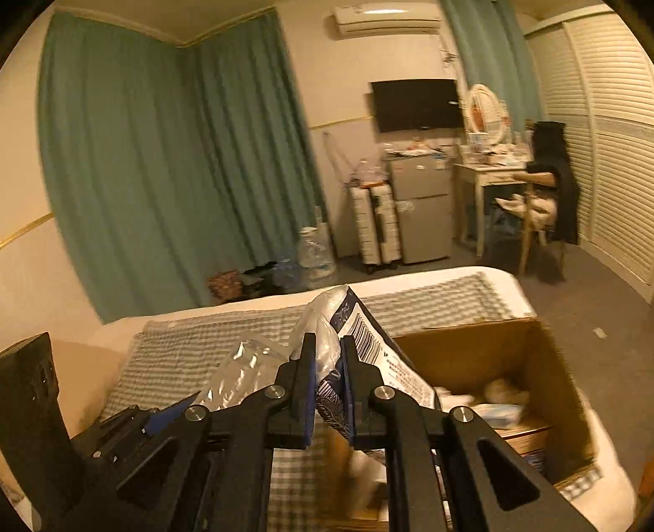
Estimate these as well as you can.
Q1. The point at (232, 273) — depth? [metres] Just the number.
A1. 2.069

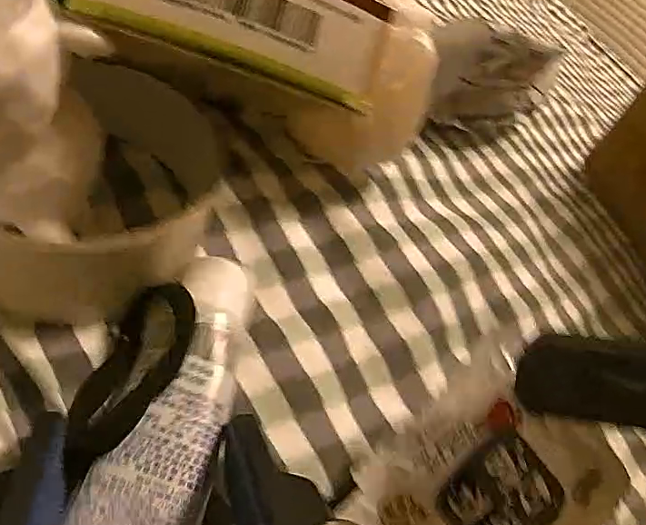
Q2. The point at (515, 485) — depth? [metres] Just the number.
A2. 0.115

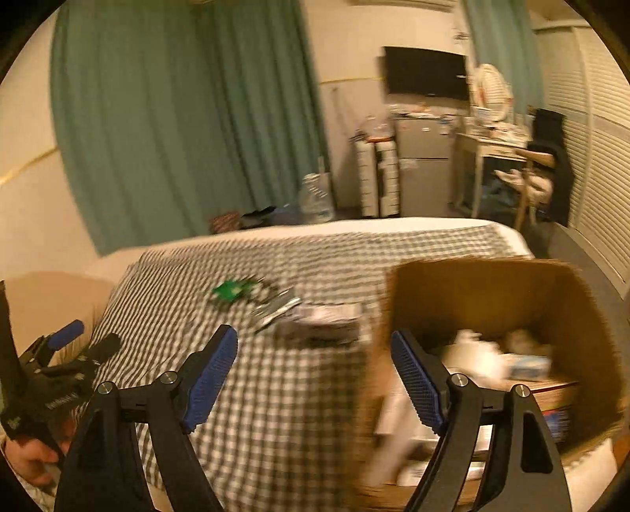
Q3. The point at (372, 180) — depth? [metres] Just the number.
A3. 1.633

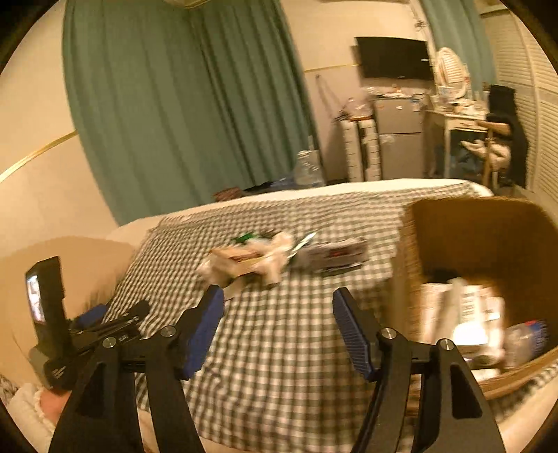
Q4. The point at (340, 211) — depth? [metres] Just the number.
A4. 0.498

